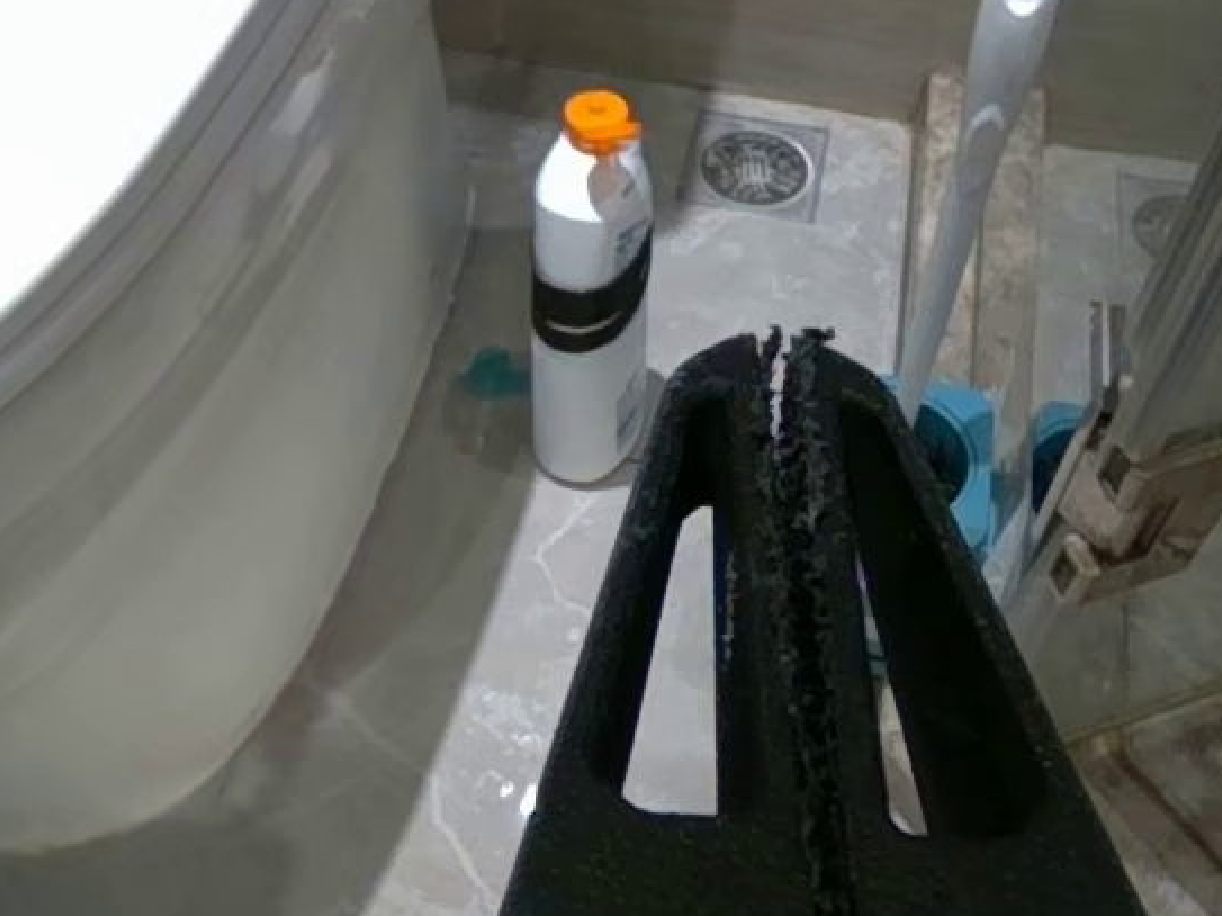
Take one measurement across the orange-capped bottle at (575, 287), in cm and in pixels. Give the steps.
True span: about 6.4 cm
Edge pixels: (529, 288), (648, 287)
Span in pixels = sqrt((648 - 529)^2 + (288 - 287)^2) = 119 px
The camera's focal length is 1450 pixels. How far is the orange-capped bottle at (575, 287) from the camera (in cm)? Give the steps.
Depth = focal length * true span / span in pixels = 1450 * 6.4 / 119 = 78.0 cm
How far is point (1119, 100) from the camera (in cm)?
95.4
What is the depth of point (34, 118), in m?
0.425
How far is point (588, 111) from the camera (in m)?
0.693
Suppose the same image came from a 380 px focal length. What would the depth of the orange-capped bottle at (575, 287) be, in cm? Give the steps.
Depth = focal length * true span / span in pixels = 380 * 6.4 / 119 = 20.4 cm
